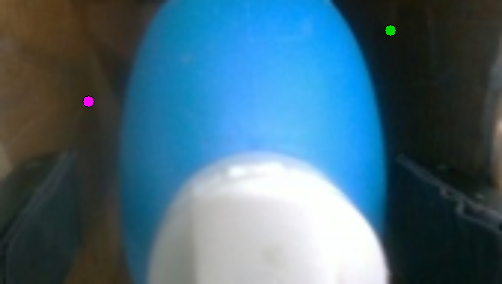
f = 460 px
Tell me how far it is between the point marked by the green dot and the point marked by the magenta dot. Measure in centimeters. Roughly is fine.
9
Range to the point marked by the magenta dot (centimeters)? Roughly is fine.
14
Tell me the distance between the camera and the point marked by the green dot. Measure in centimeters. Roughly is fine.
14
